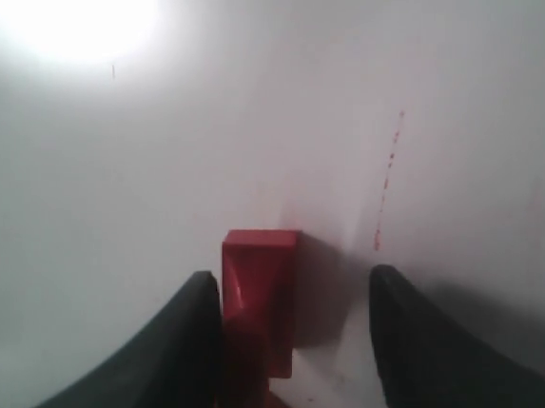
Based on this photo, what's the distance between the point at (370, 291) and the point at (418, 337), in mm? about 17 millimetres
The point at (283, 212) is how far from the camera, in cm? about 13.8 centimetres
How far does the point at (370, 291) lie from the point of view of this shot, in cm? about 9.6 centimetres
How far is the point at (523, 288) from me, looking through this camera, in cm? about 9.7 centimetres
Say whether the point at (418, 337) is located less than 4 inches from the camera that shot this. yes
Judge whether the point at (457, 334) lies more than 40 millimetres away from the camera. yes
